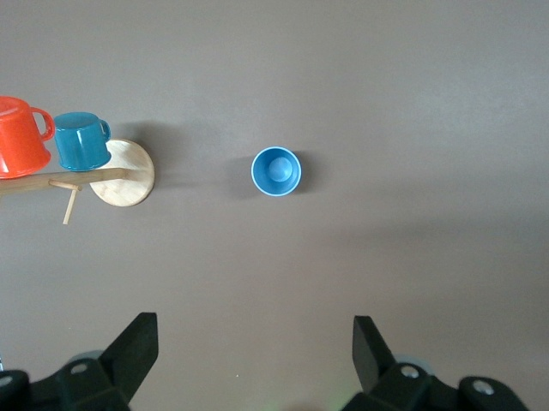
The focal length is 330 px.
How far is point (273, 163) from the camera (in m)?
0.625
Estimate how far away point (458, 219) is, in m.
0.625
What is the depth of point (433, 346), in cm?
66.9
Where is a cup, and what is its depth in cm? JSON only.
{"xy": [276, 171], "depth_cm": 62.7}
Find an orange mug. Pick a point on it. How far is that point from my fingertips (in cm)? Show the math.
Where the fingertips would meet: pixel (256, 334), depth ≈ 16.4 cm
Orange mug: pixel (21, 137), depth ≈ 37.2 cm
Ahead = object depth - fingertip depth = 37.2 - 16.4 = 20.8 cm
Right of the fingertips ≈ -27.8 cm
Down from the fingertips ≈ -14.3 cm
Distance = √(ahead² + right² + down²) = √(20.8² + (-27.8)² + (-14.3)²) = 37.5 cm
